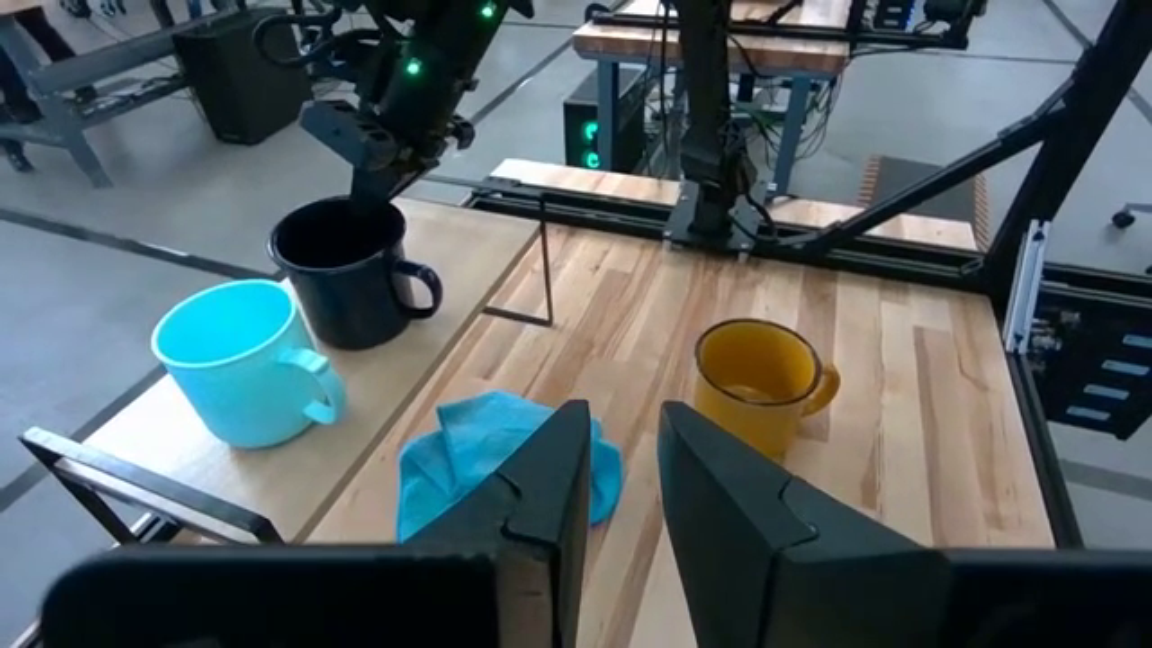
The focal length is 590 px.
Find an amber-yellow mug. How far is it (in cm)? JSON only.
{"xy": [765, 384], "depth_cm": 59.0}
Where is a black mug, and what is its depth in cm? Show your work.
Position in the image: (337, 249)
Endpoints: (318, 203), (394, 336)
Apparent size = √((394 - 318)² + (336 - 203)²) = 153 px
Real size ≈ 12.6 cm
Depth = focal length · real size / apparent size = 590 · 12.6 / 153 = 48.6 cm
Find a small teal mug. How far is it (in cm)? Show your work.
Position in the image: (261, 386)
Endpoints: (203, 292), (290, 438)
Apparent size = √((290 - 203)² + (438 - 292)²) = 170 px
Real size ≈ 11.4 cm
Depth = focal length · real size / apparent size = 590 · 11.4 / 170 = 39.6 cm
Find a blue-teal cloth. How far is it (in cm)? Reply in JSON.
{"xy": [490, 422], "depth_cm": 56.5}
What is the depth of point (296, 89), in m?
3.41
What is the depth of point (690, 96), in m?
0.69
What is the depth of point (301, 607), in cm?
3.6
